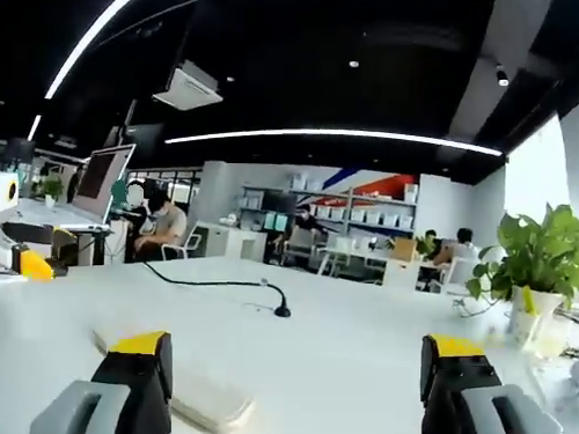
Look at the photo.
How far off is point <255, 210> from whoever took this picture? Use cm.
537 centimeters
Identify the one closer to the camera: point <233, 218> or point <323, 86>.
point <323, 86>
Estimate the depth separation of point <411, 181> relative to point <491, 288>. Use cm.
415 centimeters
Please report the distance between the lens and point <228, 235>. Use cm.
338 centimeters
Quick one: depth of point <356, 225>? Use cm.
483 centimeters
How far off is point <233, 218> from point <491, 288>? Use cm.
420 centimeters
